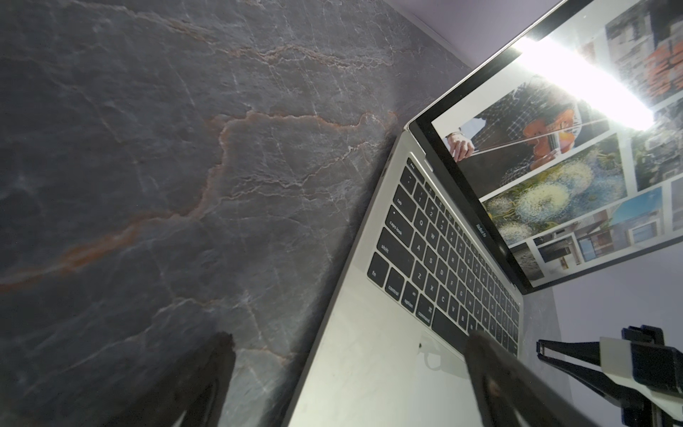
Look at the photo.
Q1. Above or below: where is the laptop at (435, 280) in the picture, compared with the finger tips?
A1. above

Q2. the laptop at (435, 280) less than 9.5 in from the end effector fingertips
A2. yes

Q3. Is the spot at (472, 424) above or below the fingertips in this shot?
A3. below

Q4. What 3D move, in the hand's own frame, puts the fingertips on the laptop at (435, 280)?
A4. 3.0 in right, 2.1 in down, 3.7 in forward

